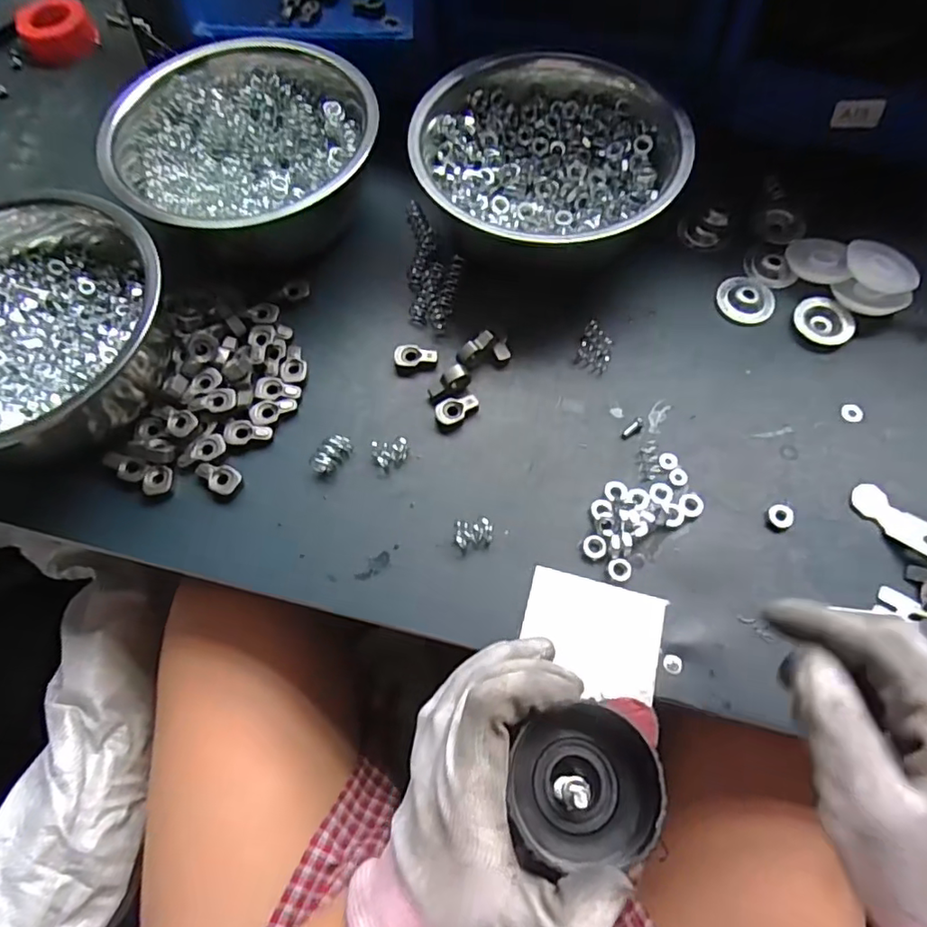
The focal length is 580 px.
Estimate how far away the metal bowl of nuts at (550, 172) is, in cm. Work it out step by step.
Endpoints: (407, 154), (695, 154)
Real size: about 20.3 cm
Size in the image = 695 - 407 = 288 px
Depth = focal length * real size / size in the image = 580 * 20.3 / 288 = 40.9 cm
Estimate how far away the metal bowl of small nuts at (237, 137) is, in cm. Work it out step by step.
Endpoints: (95, 144), (374, 144)
Real size: about 20.2 cm
Size in the image = 374 - 95 = 279 px
Depth = focal length * real size / size in the image = 580 * 20.2 / 279 = 42.0 cm
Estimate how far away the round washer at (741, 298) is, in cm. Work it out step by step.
Endpoints: (714, 301), (775, 301)
Real size: about 4.3 cm
Size in the image = 775 - 714 = 61 px
Depth = focal length * real size / size in the image = 580 * 4.3 / 61 = 40.9 cm
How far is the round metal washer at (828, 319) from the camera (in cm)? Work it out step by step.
Endpoints: (792, 323), (856, 324)
Real size: about 4.5 cm
Size in the image = sqrt((856 - 792)^2 + (324 - 323)^2) = 64 px
Depth = focal length * real size / size in the image = 580 * 4.5 / 64 = 40.8 cm
